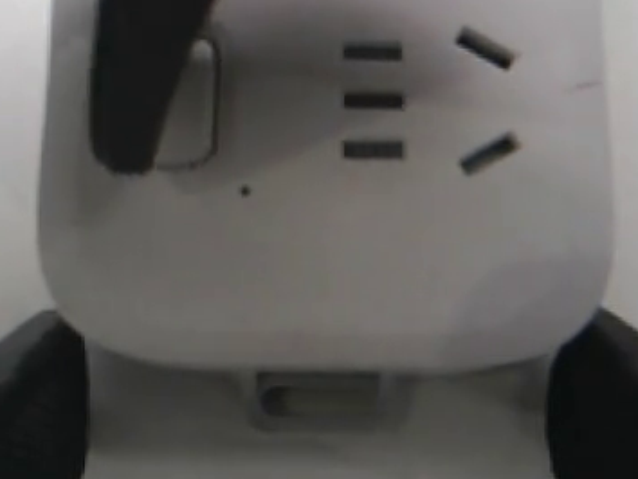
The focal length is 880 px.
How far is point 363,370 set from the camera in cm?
10.1

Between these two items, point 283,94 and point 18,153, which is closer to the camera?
point 283,94

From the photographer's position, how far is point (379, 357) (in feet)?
0.326

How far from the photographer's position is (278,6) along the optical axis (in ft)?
0.348

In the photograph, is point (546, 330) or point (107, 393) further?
point (107, 393)

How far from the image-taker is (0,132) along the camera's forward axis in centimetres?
13.5

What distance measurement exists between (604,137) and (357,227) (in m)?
0.032

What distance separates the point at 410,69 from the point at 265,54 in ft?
0.057

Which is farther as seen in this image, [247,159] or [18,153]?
[18,153]

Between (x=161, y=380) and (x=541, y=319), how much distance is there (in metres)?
0.057

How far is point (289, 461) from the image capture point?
0.426ft

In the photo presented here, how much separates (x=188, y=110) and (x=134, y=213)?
14 mm

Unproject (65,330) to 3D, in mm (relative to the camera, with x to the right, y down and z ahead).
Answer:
(-31, 11, 111)

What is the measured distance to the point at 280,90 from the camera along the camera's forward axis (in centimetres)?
10.4

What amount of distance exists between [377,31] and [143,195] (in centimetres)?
3.4

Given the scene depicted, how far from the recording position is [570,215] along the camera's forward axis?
104 millimetres

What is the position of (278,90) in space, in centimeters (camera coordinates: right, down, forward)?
(-0.5, -1.8, 10.4)

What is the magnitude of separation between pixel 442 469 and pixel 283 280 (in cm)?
4.7

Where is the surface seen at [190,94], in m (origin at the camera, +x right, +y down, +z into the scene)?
(-0.015, -0.017, 0.103)

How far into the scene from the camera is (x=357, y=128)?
0.340 feet

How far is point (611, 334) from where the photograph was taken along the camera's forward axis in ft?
0.352
